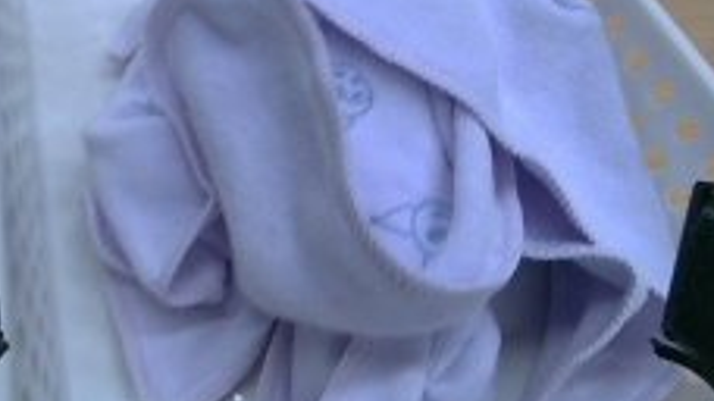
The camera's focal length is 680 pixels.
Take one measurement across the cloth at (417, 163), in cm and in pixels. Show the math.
Actual size ≈ 17.8 cm
Edges: (91, 224), (624, 125)
Size in the image = √((624 − 91)² + (224 − 125)²) = 542 px
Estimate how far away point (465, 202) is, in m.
0.188
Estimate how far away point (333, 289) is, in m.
0.170
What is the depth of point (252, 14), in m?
0.192
